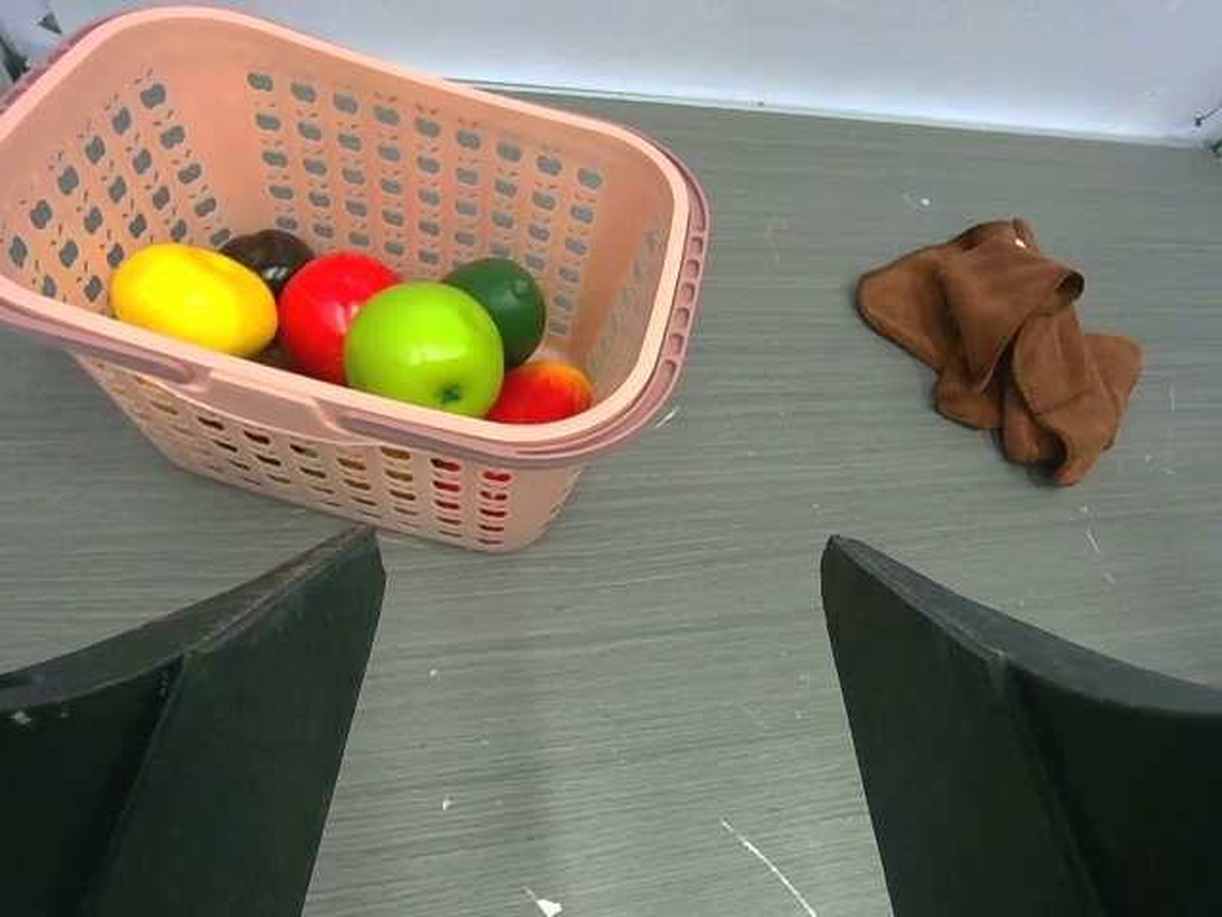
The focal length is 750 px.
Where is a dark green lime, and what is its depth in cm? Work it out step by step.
Location: (503, 300)
Edge pixels: (474, 261), (538, 346)
Span in pixels = √((538 - 474)² + (346 - 261)²) = 106 px
Actual span ≈ 5.9 cm
Distance from the camera = focal length · actual span / span in pixels = 750 · 5.9 / 106 = 41.7 cm
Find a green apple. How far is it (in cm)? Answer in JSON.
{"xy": [424, 348], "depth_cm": 35.0}
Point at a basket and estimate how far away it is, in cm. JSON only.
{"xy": [631, 191], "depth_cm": 38.2}
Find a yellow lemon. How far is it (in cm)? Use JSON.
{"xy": [191, 300], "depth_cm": 36.3}
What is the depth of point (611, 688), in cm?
41.0
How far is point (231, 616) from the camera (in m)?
0.10
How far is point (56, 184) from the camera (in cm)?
33.5
